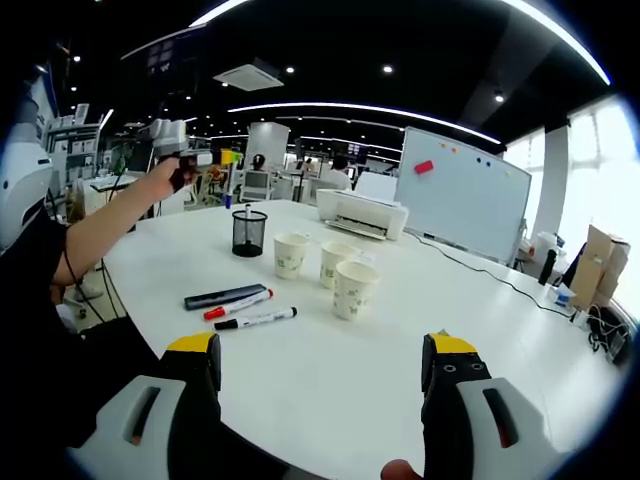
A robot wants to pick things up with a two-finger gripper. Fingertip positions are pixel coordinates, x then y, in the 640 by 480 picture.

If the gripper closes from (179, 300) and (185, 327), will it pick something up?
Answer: No

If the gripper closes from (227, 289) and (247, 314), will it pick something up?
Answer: Yes

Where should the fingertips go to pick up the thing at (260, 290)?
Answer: [[233, 286], [256, 314]]

